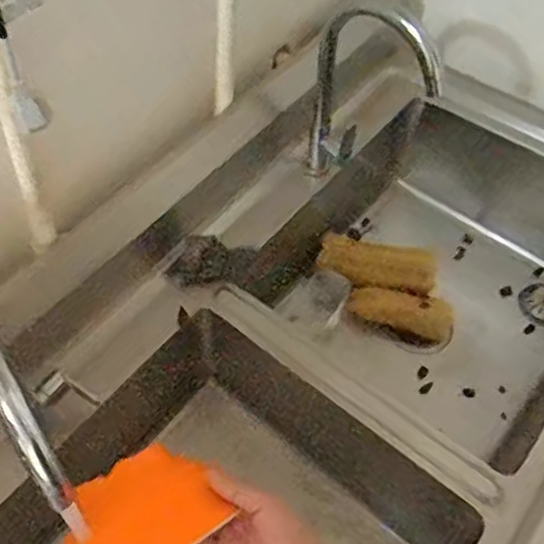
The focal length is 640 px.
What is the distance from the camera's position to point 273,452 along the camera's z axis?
0.96m

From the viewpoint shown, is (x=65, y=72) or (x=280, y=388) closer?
(x=65, y=72)

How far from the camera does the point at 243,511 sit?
0.53m

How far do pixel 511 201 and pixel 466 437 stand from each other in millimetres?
405

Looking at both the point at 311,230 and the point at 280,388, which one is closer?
the point at 280,388

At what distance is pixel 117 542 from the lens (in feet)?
1.75

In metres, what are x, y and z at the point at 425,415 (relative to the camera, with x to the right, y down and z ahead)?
(0.233, 0.219, 1.030)

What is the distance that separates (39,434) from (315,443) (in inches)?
22.56

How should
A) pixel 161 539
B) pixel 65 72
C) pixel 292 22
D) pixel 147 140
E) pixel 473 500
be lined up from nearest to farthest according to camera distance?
pixel 161 539 → pixel 473 500 → pixel 65 72 → pixel 147 140 → pixel 292 22

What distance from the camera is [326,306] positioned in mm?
1073

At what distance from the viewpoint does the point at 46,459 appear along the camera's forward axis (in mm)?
448

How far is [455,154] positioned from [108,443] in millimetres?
744

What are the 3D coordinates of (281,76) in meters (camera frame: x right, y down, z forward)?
(0.014, -0.293, 0.947)

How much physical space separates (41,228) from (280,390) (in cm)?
43.6

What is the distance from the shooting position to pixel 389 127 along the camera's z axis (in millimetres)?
1167

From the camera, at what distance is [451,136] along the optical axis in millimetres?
1113

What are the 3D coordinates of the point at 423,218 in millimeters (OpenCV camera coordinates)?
(282, -102, 1226)

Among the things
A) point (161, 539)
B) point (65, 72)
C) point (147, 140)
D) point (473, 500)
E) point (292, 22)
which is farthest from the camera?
point (292, 22)

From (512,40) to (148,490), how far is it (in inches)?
37.01

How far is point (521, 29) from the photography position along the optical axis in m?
1.07

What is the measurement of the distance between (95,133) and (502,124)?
2.107 ft

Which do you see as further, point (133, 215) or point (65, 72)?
point (133, 215)

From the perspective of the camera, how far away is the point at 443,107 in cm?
107.6
